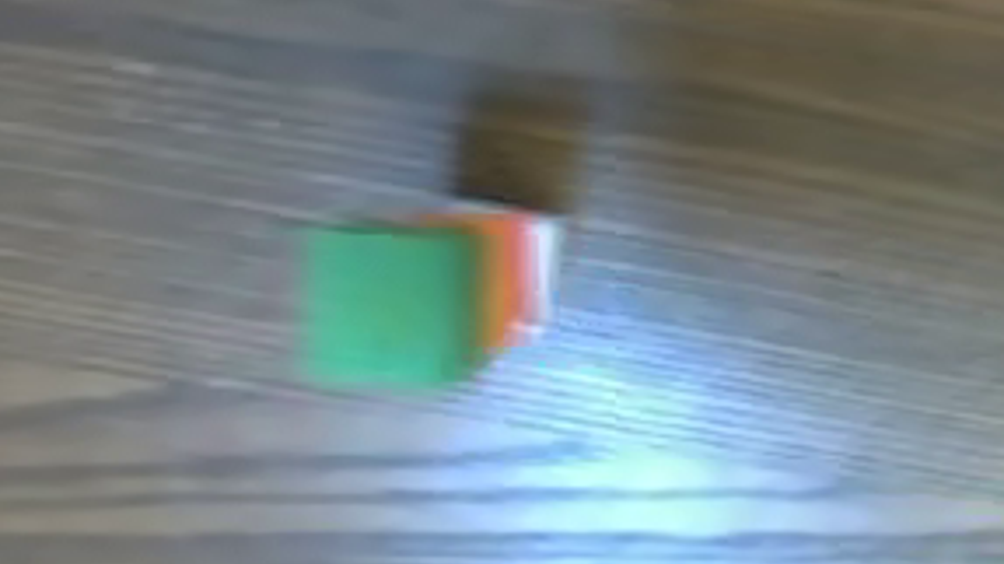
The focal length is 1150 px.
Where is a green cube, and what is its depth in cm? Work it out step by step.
Position in the image: (393, 313)
Edges: (306, 308), (477, 308)
Size in pixels = 477 - 306 = 171 px
Physical size ≈ 2.9 cm
Depth = focal length * physical size / size in pixels = 1150 * 2.9 / 171 = 19.5 cm
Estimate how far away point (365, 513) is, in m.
0.31
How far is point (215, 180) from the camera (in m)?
0.29
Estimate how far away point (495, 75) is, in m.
0.28
